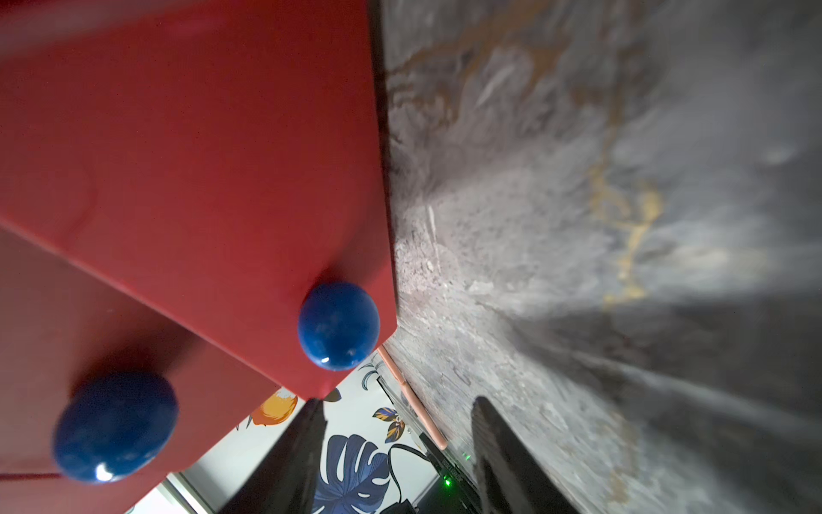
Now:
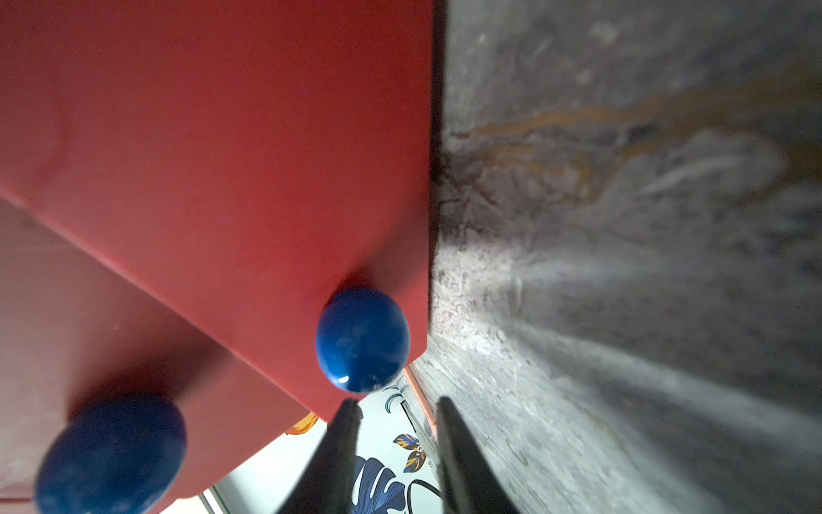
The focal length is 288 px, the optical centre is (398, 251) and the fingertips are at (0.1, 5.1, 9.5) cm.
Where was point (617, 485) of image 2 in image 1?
[520, 364]
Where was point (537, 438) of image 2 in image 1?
[470, 353]
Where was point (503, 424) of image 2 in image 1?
[449, 353]
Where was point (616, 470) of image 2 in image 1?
[517, 352]
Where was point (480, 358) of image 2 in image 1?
[421, 296]
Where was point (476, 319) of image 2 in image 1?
[412, 258]
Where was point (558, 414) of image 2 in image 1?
[477, 321]
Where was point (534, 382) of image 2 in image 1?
[457, 299]
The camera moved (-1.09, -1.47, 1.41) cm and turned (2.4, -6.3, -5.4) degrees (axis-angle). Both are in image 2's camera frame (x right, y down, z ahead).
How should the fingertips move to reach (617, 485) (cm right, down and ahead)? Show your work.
In image 1: (520, 364)
Lens distortion: small
Without the rotation = (520, 364) rotated by (-2.4, 6.3, 5.4) degrees = (549, 398)
Disparity in y = 398 - 485 = -87 px
Pixels from centre = 398 - 251 = 147 px
Depth = (focal length × move down - pixels from centre × move ahead) / disparity = (288 × (-1.47) - 147 × 1.41) / (-87) = (-423.36 - 207.27) / (-87) = -630.63 / (-87) = 7.2 cm
Right of the camera ≈ 5.5 cm
Down from the camera ≈ 5.5 cm
From the fingertips = (right, down, depth) - fingertips = (5.5, 5.5, 7.2) - (0.1, 5.1, 9.5) = (5.4, 0.4, -2.3) cm
Between the fingers? no
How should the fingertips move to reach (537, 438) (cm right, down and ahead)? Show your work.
In image 1: (470, 353)
Lens distortion: small
Without the rotation = (470, 353) rotated by (-2.4, 6.3, 5.4) degrees = (495, 379)
Disparity in y = 379 - 438 = -59 px
Pixels from centre = 379 - 251 = 128 px
Depth = (focal length × move down - pixels from centre × move ahead) / disparity = (288 × (-1.47) - 128 × 1.41) / (-59) = (-423.36 - 180.48) / (-59) = -603.84 / (-59) = 10.2 cm
Right of the camera ≈ 5.0 cm
Down from the camera ≈ 6.2 cm
From the fingertips = (right, down, depth) - fingertips = (5.0, 6.2, 10.2) - (0.1, 5.1, 9.5) = (4.9, 1.1, 0.7) cm
Between the fingers? maybe
